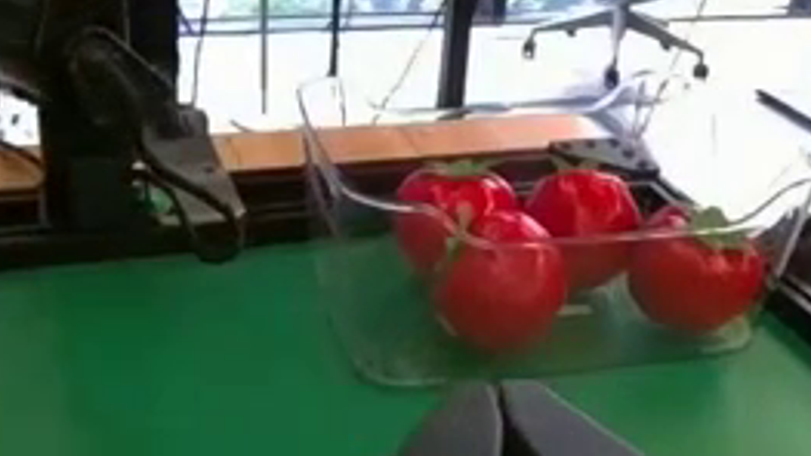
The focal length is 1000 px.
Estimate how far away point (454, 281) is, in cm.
49.1
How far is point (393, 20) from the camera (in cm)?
339.5
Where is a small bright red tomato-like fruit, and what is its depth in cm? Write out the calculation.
Location: (504, 285)
Edges: (465, 341), (542, 226)
Apparent span = √((542 − 465)² + (341 − 226)²) = 138 px
True span ≈ 7.0 cm
Distance from the camera = focal length × true span ÷ apparent span = 1000 × 7.0 ÷ 138 = 50.7 cm
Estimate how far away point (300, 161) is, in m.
0.681
